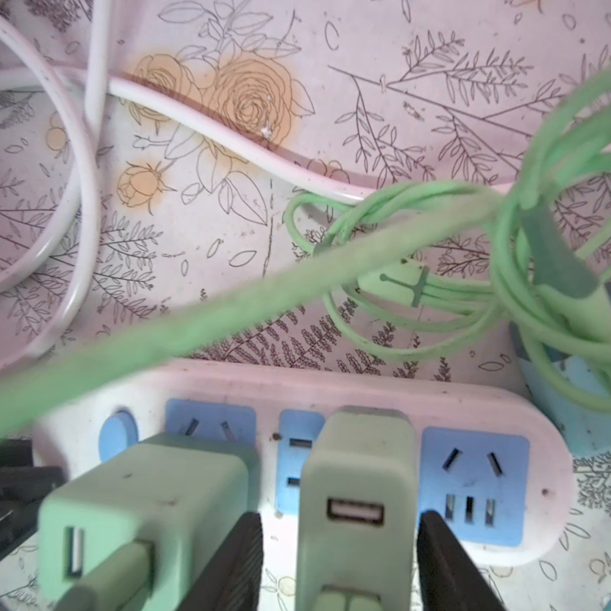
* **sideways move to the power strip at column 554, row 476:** right: 68 mm
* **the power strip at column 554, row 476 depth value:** 119 mm
